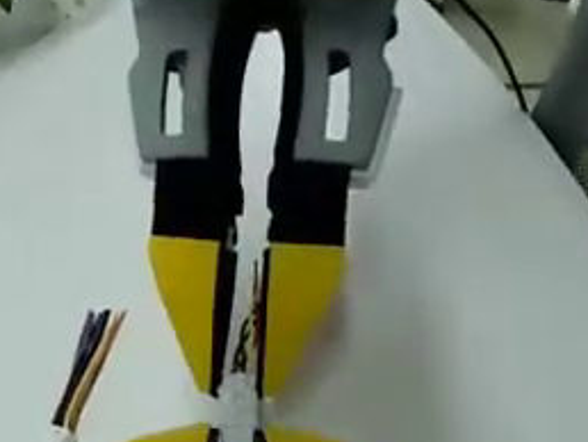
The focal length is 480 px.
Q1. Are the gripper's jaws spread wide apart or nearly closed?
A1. Nearly closed

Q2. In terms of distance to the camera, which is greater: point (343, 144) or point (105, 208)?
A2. point (105, 208)

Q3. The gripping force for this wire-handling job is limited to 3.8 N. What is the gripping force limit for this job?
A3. 3.8 N

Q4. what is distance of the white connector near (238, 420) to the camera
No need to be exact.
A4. 12 cm

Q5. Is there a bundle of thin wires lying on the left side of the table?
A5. Yes, there is

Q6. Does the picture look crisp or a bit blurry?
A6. A bit blurry

